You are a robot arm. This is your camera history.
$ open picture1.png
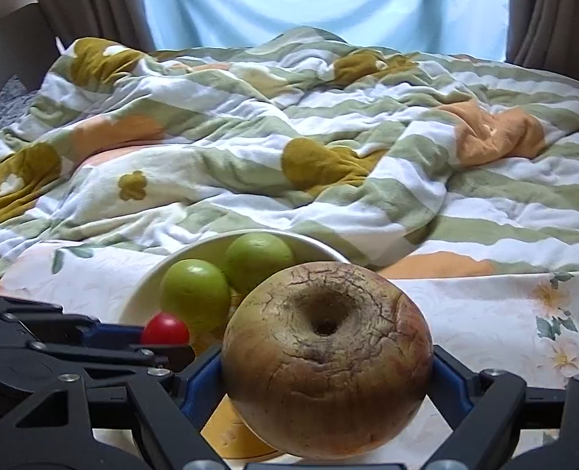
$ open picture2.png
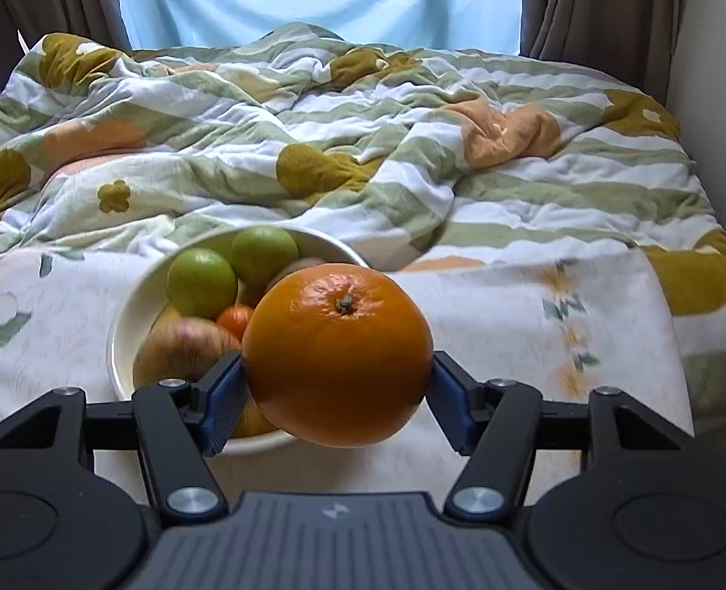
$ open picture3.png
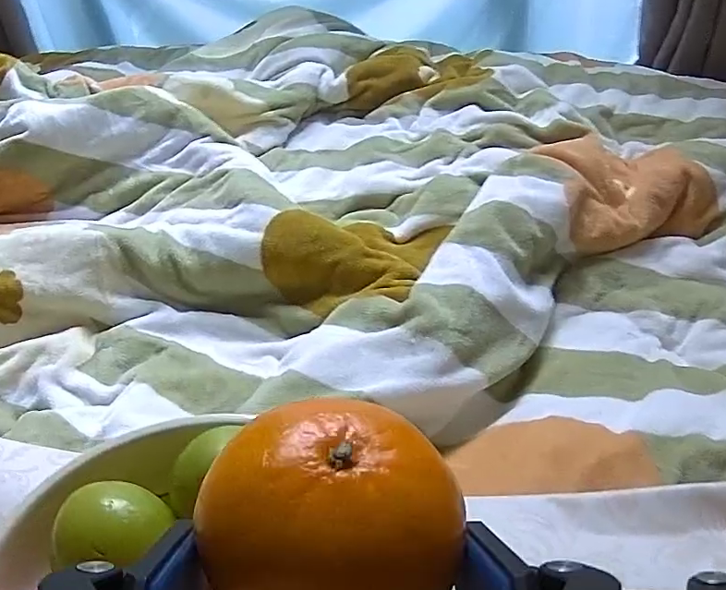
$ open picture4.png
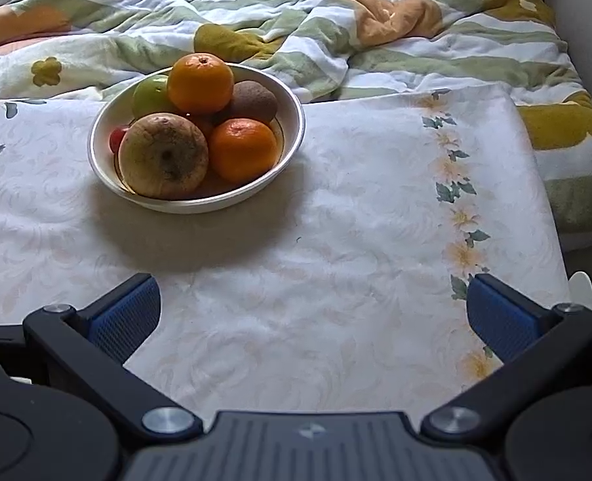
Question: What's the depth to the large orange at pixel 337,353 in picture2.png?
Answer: Approx. 4.5 inches

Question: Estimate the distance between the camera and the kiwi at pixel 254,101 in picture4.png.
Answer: Approx. 16.4 inches

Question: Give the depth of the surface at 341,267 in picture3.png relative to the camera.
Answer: Approx. 24.7 inches

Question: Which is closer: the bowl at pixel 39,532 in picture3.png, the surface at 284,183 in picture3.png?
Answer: The bowl at pixel 39,532 in picture3.png

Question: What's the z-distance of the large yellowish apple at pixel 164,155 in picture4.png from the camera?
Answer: Approx. 13.8 inches

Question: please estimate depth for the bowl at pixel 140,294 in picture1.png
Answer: Approx. 12.0 inches

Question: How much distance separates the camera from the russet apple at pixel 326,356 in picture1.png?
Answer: Approx. 4.2 inches

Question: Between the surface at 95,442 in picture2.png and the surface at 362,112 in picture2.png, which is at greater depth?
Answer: The surface at 362,112 in picture2.png

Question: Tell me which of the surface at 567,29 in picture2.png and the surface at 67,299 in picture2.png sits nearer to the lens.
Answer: The surface at 67,299 in picture2.png

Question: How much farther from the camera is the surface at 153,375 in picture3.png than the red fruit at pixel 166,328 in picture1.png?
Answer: 13.9 inches

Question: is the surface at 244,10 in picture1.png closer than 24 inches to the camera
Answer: No

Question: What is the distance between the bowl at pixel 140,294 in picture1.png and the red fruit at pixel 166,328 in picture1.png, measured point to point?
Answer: Approx. 3.5 inches

